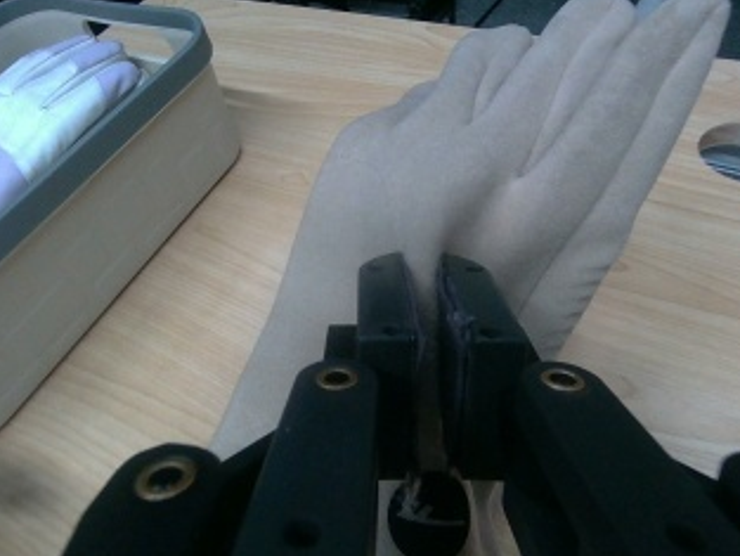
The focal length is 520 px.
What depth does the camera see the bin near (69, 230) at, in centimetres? ~25.0 cm
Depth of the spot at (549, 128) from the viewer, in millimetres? ~119 mm
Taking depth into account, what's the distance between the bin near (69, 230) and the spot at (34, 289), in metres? ~0.033 m
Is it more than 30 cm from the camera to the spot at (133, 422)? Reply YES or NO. NO
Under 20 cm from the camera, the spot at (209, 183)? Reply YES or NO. NO
